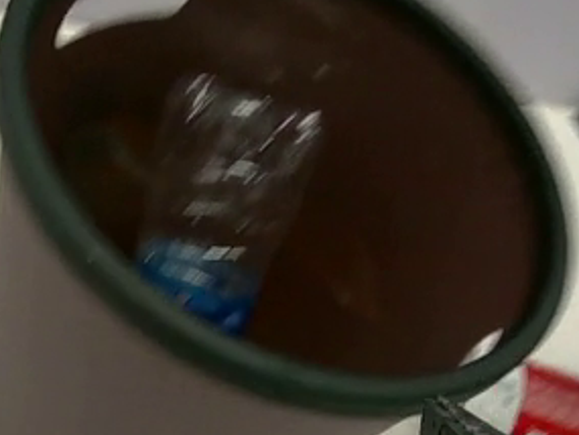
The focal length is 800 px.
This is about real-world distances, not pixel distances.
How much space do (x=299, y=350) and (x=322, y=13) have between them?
15.6 cm

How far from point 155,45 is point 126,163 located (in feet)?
0.179

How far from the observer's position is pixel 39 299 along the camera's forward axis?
0.227m

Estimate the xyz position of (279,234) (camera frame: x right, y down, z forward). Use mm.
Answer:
(-5, 8, 340)

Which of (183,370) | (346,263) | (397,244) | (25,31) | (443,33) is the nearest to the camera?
(183,370)

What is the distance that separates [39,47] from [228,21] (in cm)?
10.2

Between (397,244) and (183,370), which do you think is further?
(397,244)

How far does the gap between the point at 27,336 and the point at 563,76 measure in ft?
2.170

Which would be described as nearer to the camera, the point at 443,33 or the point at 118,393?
the point at 118,393

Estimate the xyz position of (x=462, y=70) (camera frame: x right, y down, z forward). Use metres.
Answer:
(0.065, -0.055, 0.321)

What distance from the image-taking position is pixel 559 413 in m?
0.492

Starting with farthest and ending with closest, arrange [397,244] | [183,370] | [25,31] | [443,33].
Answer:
[397,244]
[443,33]
[25,31]
[183,370]

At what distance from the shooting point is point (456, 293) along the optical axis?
1.015 feet

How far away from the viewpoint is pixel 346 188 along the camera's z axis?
360 mm

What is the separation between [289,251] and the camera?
38.8 centimetres

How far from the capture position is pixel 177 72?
33.5 cm

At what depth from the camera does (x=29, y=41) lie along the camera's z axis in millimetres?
230

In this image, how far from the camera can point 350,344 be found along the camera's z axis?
0.365 m

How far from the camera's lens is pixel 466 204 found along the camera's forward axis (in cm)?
31.9

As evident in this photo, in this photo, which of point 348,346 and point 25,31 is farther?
point 348,346

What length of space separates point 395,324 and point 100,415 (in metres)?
0.145

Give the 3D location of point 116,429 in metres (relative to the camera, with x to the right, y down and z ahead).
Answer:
(-0.055, 0.068, 0.246)

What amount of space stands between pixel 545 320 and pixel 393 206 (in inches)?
4.39
